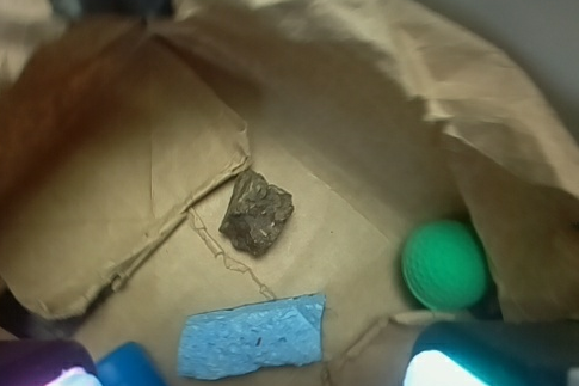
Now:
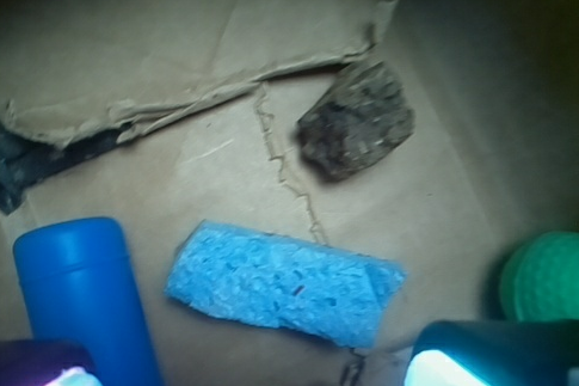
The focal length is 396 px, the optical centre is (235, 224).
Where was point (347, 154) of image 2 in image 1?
[256, 241]
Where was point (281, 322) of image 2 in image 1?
[257, 365]
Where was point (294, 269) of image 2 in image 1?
[251, 329]
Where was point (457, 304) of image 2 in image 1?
[384, 297]
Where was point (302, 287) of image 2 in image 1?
[260, 338]
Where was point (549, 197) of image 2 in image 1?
[415, 200]
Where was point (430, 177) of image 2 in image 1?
[327, 220]
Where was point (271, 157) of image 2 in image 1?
[215, 254]
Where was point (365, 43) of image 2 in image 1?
[242, 156]
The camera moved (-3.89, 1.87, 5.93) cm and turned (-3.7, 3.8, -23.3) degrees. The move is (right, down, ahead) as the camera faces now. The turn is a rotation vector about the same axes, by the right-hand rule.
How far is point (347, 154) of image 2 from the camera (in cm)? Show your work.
In image 1: (256, 241)
Lens distortion: small
With the camera's turn undone = (256, 241) rotated by (3.7, -3.8, 23.3) degrees = (227, 218)
Disparity in x = 227 − 347 = -120 px
Pixels from centre = 227 − 235 = -8 px
Depth = (focal length × move right − pixels from centre × move ahead) / disparity = (396 × (-3.89) − (-8) × 5.93) / (-120) = (-1540.44 − (-47.44)) / (-120) = -1493 / (-120) = 12.4 cm
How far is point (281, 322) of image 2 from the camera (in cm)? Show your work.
In image 1: (257, 365)
Lens distortion: small
With the camera's turn undone = (257, 365) rotated by (3.7, -3.8, 23.3) degrees = (180, 330)
Disparity in x = 180 − 281 = -101 px
Pixels from centre = 180 − 235 = -55 px
Depth = (focal length × move right − pixels from centre × move ahead) / disparity = (396 × (-3.89) − (-55) × 5.93) / (-101) = (-1540.44 − (-326.15)) / (-101) = -1214.29 / (-101) = 12.0 cm
